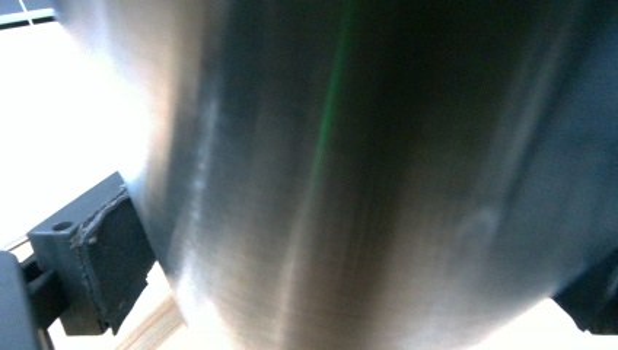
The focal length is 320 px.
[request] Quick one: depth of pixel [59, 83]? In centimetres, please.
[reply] Approximately 30.7 centimeters.
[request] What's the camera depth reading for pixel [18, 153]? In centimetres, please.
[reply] Somewhere near 22.6 centimeters.
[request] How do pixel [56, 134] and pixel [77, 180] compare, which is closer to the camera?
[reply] The nearer one is pixel [77, 180].
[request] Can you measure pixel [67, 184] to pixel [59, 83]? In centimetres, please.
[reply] Around 16.1 centimeters.
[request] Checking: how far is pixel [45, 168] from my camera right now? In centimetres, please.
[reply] Approximately 21.9 centimeters.
